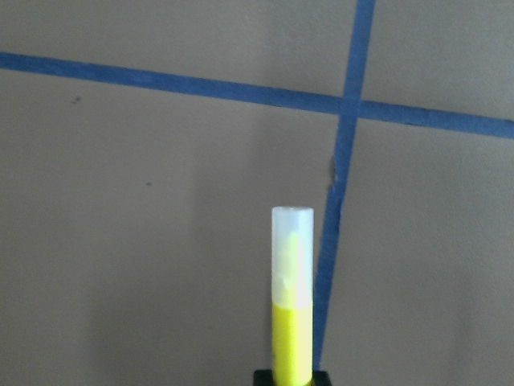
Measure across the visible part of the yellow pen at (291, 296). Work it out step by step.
Real size ~ 1.4 cm
Edge pixels: (271, 296), (311, 296)
Size in pixels = 311 - 271 = 40 px
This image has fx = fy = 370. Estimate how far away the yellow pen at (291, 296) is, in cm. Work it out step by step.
Depth = focal length * real size / size in pixels = 370 * 1.4 / 40 = 12.9 cm
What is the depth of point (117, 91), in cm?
22.0
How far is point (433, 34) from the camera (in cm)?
20.7
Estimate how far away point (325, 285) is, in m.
0.215
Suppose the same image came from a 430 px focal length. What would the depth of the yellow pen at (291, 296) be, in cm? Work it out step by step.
Depth = focal length * real size / size in pixels = 430 * 1.4 / 40 = 15.1 cm
